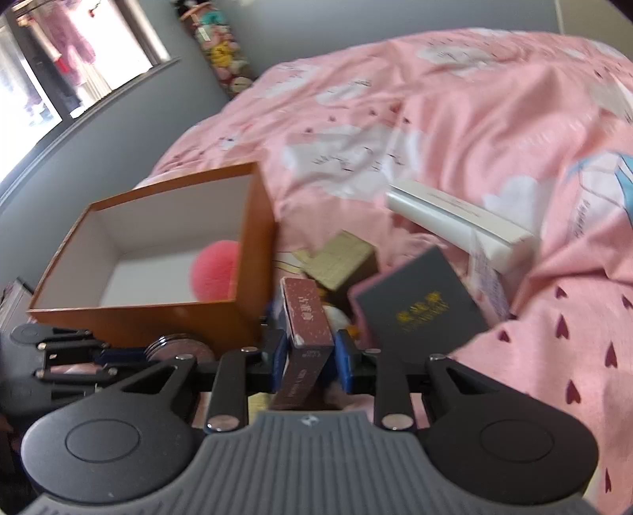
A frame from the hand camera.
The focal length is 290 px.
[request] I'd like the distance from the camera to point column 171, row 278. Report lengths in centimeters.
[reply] 40.0 cm.
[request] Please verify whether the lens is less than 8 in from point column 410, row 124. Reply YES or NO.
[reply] NO
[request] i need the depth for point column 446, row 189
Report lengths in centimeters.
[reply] Estimated at 31.2 cm.
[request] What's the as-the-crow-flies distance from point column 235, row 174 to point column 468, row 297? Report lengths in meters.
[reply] Looks like 0.310 m.
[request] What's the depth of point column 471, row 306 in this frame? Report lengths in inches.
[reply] Depth: 7.2 in.
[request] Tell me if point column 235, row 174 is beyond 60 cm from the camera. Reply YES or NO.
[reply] NO
